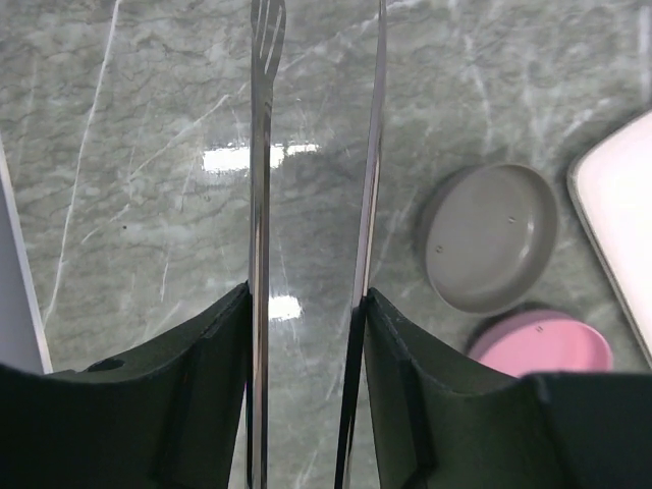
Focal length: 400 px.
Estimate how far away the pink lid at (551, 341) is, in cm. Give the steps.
Real size ≈ 9.4 cm
Opposite edges: (473, 346), (603, 339)
Size in pixels = √((603 − 473)² + (346 − 339)²) = 130 px
Distance = focal length × real size / size in pixels = 400 × 9.4 / 130 = 28.9 cm
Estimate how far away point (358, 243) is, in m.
0.30
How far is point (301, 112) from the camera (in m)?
0.28
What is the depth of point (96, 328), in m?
0.30
